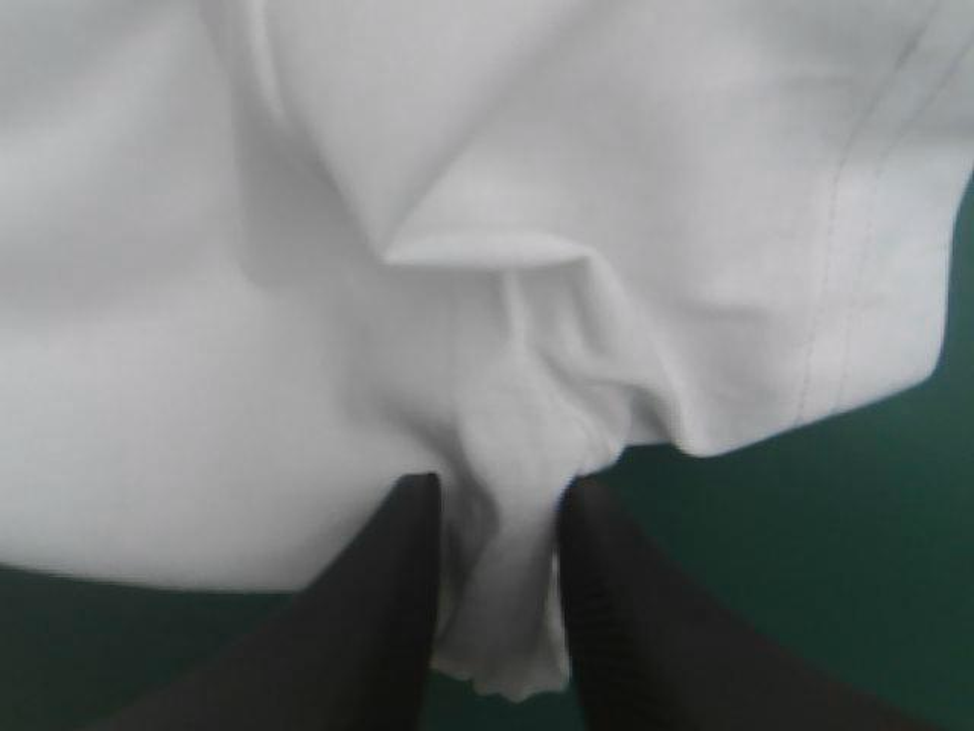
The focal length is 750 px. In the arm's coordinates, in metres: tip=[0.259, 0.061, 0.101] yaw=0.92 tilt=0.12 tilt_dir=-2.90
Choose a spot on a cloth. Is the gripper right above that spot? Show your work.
Cloth: pixel (512, 290)
Spot straight below the gripper: (495, 519)
Offset right in the image: about 0.002 m
Offset up in the image: about 0.038 m
Image right, in the arm's axes = (cos(yaw), sin(yaw)) = (cos(0.92), sin(0.92)) = (0.606, 0.796)
Image up, in the arm's axes = (-sin(yaw), cos(yaw)) = (-0.796, 0.606)
Move = offset right * image right + offset up * image up = 0.002 * (0.606, 0.796) + 0.038 * (-0.796, 0.606) = (-0.029, 0.025) m
New position = tip + move = (0.259, 0.061) + (-0.029, 0.025) = (0.230, 0.086) m
Length of the move = sqrt((-0.029)^2 + 0.025^2) = 0.038 m
Lined up (within 0.02 m)? 0.038 >= 0.02, so no
